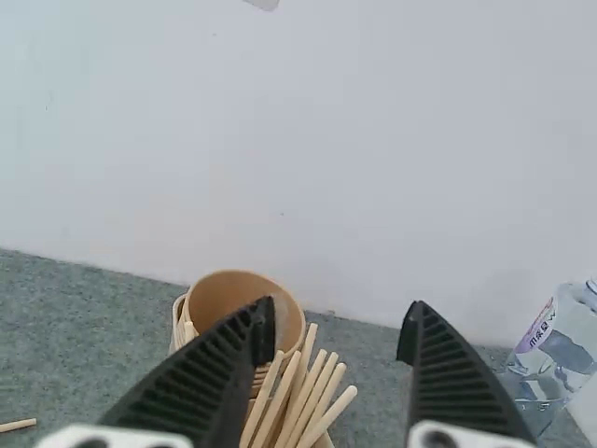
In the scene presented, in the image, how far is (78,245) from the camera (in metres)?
0.50

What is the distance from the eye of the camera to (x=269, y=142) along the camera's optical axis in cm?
45.6

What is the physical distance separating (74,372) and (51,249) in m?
0.18

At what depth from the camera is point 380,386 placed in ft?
1.53

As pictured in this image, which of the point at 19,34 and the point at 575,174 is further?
the point at 575,174

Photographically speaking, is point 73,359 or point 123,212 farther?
point 123,212

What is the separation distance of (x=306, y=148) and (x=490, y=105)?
0.674 feet

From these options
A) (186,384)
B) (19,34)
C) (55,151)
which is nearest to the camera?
(186,384)

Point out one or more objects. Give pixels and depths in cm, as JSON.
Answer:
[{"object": "plastic bottle", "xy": [550, 363], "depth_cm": 39.4}, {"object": "cups", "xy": [233, 300], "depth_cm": 29.1}]

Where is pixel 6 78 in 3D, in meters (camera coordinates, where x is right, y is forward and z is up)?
(-0.287, 0.398, 0.138)

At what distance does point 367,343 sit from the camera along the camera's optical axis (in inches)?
20.43

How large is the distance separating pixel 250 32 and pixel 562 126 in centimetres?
36.1

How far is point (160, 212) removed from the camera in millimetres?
488

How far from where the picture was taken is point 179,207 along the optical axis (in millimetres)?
487

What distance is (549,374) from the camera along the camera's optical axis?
0.40m

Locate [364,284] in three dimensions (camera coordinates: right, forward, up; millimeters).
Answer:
(76, 572, -81)

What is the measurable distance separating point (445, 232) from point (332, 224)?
148mm

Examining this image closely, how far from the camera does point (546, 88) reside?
0.46m
